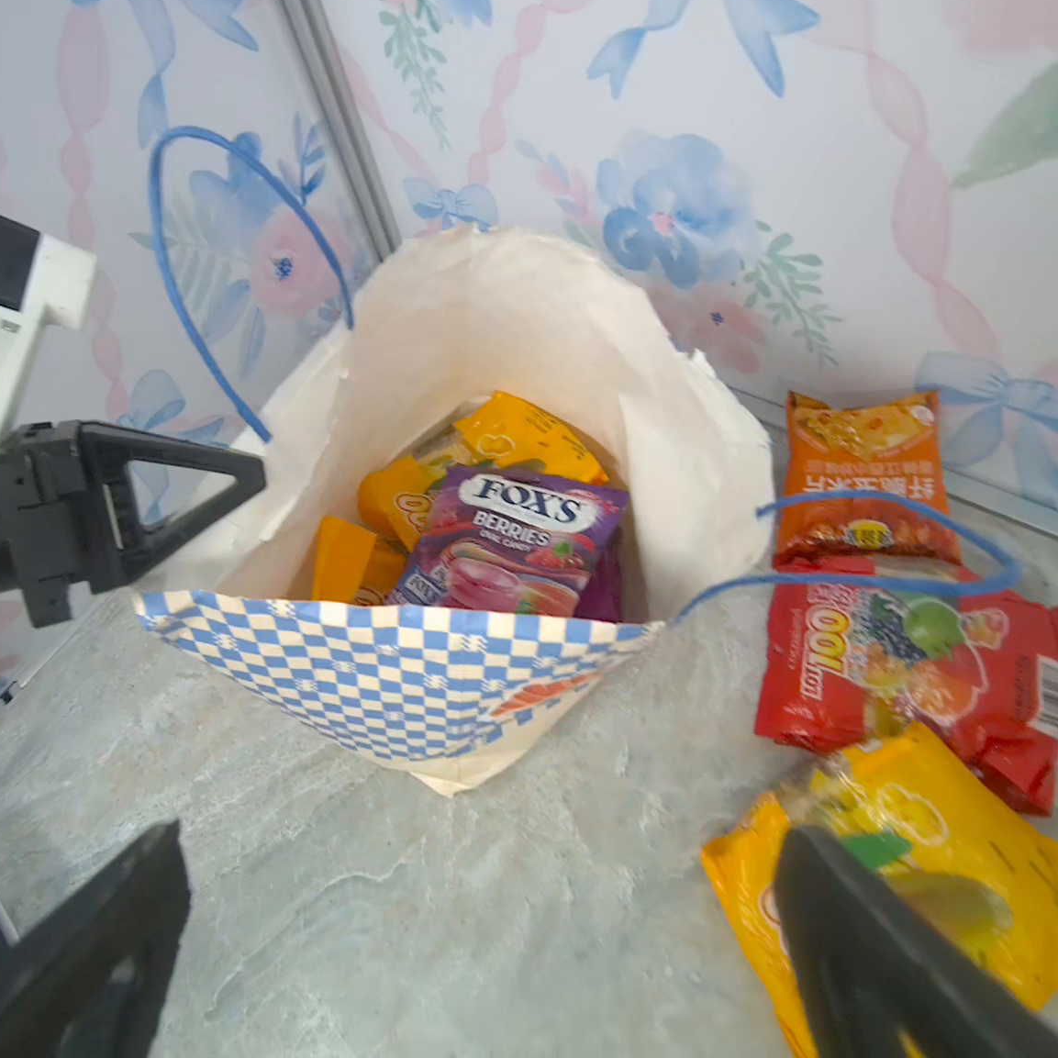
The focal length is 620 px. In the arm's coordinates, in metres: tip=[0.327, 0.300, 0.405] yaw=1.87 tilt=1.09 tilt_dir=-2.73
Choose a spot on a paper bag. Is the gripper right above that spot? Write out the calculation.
Paper bag: at (403, 681)
Where the gripper would land: (607, 952)
Error right in the image ≈ -0.087 m
Error up in the image ≈ 0.103 m
Image right, in the arm's axes = (cos(yaw), sin(yaw)) = (cos(1.87), sin(1.87)) = (-0.295, 0.956)
Image up, in the arm's axes = (-sin(yaw), cos(yaw)) = (-0.956, -0.295)
Move = error right × image right + error up × image up = -0.087 × (-0.295, 0.956) + 0.103 × (-0.956, -0.295) = (-0.073, -0.114) m
Goal = tip + move = (0.327, 0.300) + (-0.073, -0.114) = (0.254, 0.186) m
Length of the move = √((-0.073)² + (-0.114)²) = 0.135 m
Lined up (within 0.02 m)? 0.135 ≥ 0.02, so no
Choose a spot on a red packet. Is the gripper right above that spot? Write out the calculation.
Red packet: at (918, 662)
Where the gripper would land: (607, 952)
Error right in the image ≈ 0.221 m
Error up in the image ≈ 0.149 m
Image right, in the arm's axes = (cos(yaw), sin(yaw)) = (cos(1.87), sin(1.87)) = (-0.295, 0.956)
Image up, in the arm's axes = (-sin(yaw), cos(yaw)) = (-0.956, -0.295)
Move = error right × image right + error up × image up = 0.221 × (-0.295, 0.956) + 0.149 × (-0.956, -0.295) = (-0.208, 0.167) m
Goal = tip + move = (0.327, 0.300) + (-0.208, 0.167) = (0.119, 0.467) m
Length of the move = √((-0.208)² + 0.167²) = 0.267 m
Lined up (within 0.02 m)? 0.267 ≥ 0.02, so no
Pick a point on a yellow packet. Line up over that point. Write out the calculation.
Yellow packet: at (985, 814)
Where the gripper would land: (607, 952)
Error right in the image ≈ 0.222 m
Error up in the image ≈ 0.060 m
Image right, in the arm's axes = (cos(yaw), sin(yaw)) = (cos(1.87), sin(1.87)) = (-0.295, 0.956)
Image up, in the arm's axes = (-sin(yaw), cos(yaw)) = (-0.956, -0.295)
Move = error right × image right + error up × image up = 0.222 × (-0.295, 0.956) + 0.060 × (-0.956, -0.295) = (-0.123, 0.195) m
Goal = tip + move = (0.327, 0.300) + (-0.123, 0.195) = (0.204, 0.495) m
Length of the move = √((-0.123)² + 0.195²) = 0.231 m
Lined up to begin with (within 0.02 m)? 0.231 ≥ 0.02, so no
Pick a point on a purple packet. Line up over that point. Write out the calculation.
Purple packet: at (506, 538)
Where the gripper would land: (607, 952)
Error right in the image ≈ -0.043 m
Error up in the image ≈ 0.217 m
Image right, in the arm's axes = (cos(yaw), sin(yaw)) = (cos(1.87), sin(1.87)) = (-0.295, 0.956)
Image up, in the arm's axes = (-sin(yaw), cos(yaw)) = (-0.956, -0.295)
Move = error right × image right + error up × image up = -0.043 × (-0.295, 0.956) + 0.217 × (-0.956, -0.295) = (-0.195, -0.105) m
Goal = tip + move = (0.327, 0.300) + (-0.195, -0.105) = (0.132, 0.195) m
Length of the move = √((-0.195)² + (-0.105)²) = 0.221 m
Lined up to begin with (within 0.02 m)? 0.221 ≥ 0.02, so no
